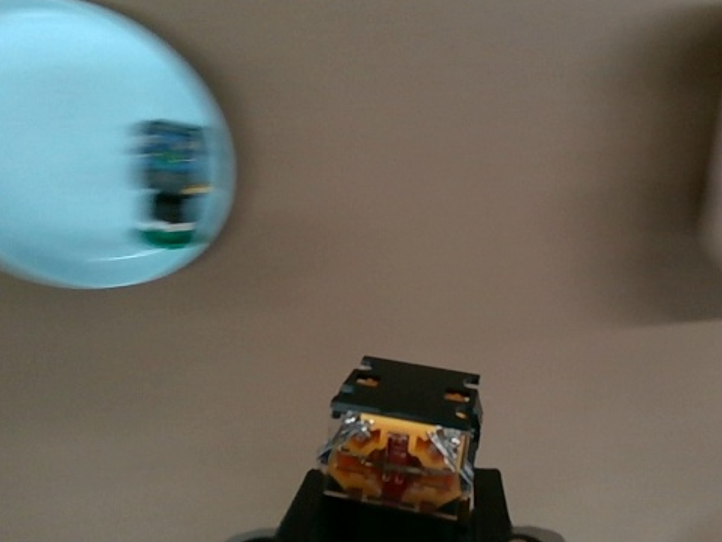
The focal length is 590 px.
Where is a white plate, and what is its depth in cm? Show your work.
Location: (60, 77)
Edge pixels: (94, 5), (94, 286)
Span in pixels = 286 - 5 = 281 px
Real span ≈ 18.1 cm
Distance = focal length · real span / span in pixels = 590 · 18.1 / 281 = 38.0 cm
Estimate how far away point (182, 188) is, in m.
0.365
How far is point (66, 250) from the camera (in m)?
0.396
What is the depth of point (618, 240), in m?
0.463
